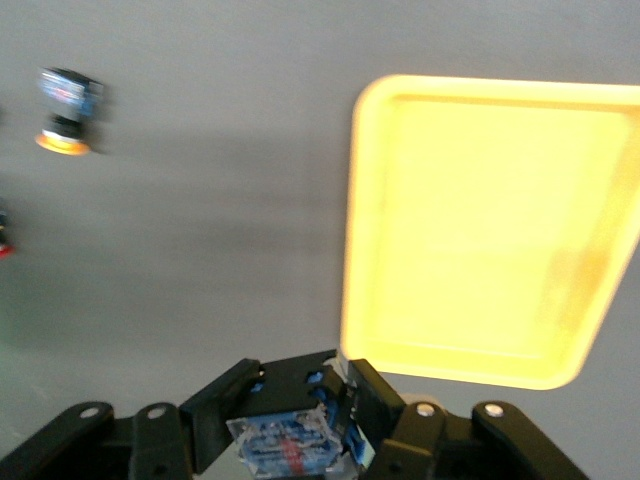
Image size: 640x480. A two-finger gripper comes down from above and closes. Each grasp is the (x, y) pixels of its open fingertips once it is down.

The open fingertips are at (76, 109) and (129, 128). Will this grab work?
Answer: No

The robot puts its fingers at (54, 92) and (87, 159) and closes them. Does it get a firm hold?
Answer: No

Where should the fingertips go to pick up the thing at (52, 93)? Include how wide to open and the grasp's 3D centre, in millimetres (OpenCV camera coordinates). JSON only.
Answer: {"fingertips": [[39, 112], [102, 142]], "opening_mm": 71, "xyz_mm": [-267, -121, 407]}

